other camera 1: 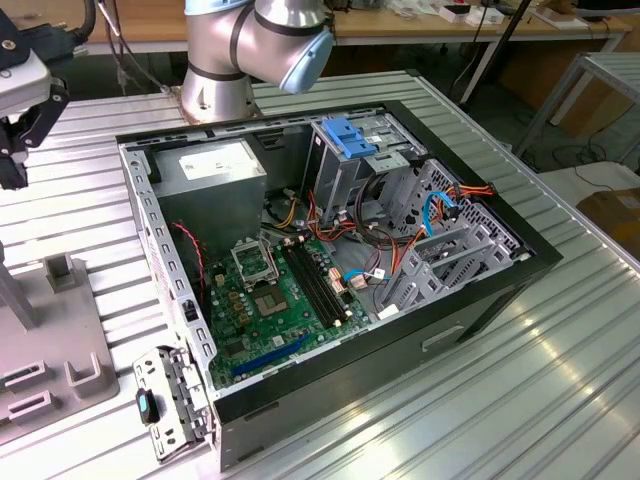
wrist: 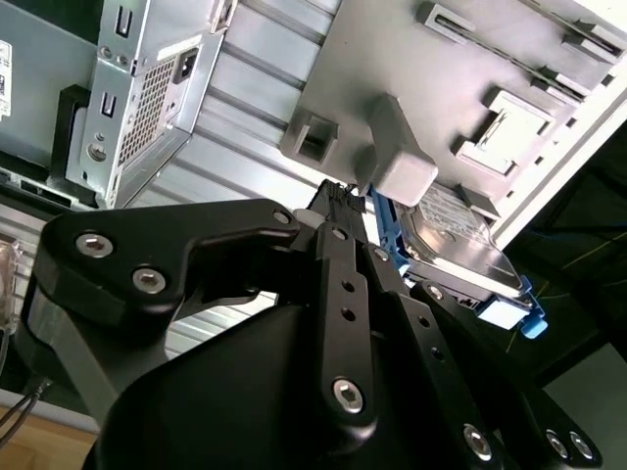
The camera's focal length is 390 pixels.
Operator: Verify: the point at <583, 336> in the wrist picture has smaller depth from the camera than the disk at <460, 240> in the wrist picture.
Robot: no
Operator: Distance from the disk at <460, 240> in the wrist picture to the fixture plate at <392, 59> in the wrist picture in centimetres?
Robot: approximately 15.6 centimeters
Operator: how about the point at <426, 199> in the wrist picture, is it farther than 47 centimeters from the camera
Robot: no
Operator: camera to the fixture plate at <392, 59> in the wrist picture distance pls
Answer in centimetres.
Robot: approximately 31.3 centimeters
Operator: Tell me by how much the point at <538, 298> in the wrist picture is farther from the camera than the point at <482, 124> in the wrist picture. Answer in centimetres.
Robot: approximately 114.8 centimeters
